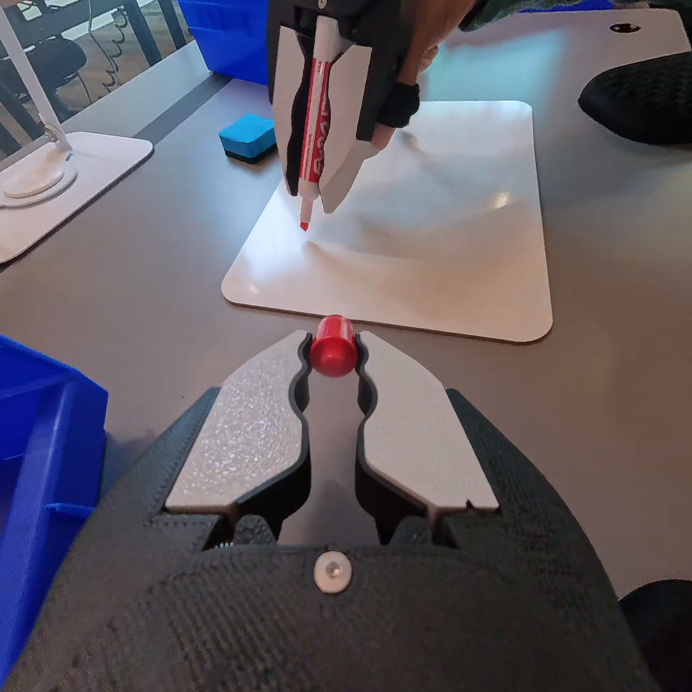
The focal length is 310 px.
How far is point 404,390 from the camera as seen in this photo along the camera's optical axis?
9.5 cm

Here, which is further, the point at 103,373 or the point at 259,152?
the point at 259,152

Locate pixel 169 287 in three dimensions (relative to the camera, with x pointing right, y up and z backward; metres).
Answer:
(-0.141, 0.045, -0.247)

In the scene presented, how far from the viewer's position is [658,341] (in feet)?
0.625

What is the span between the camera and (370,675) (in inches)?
1.52

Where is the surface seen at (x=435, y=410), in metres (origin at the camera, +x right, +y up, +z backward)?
(0.025, -0.018, -0.087)

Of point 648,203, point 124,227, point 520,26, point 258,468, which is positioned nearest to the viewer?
point 258,468

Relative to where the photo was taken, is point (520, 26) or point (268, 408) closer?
point (268, 408)

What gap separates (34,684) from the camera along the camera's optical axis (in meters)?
0.038

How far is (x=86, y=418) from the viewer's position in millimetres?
148

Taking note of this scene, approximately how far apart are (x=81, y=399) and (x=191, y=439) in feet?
0.381

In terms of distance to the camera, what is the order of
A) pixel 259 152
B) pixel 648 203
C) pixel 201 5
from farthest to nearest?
1. pixel 201 5
2. pixel 259 152
3. pixel 648 203

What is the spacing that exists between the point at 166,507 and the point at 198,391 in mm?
145

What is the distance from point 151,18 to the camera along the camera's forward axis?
3.582 m

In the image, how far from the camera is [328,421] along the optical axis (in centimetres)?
17.7

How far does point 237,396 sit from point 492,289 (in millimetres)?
192

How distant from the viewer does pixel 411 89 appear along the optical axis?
0.192 meters

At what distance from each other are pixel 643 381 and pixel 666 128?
0.855 ft

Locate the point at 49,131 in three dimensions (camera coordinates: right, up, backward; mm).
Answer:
(-345, 247, -362)

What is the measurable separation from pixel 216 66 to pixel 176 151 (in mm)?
227

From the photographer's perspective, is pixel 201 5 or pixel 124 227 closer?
pixel 124 227

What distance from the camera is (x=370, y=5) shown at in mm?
166

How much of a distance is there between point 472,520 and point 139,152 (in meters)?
0.482
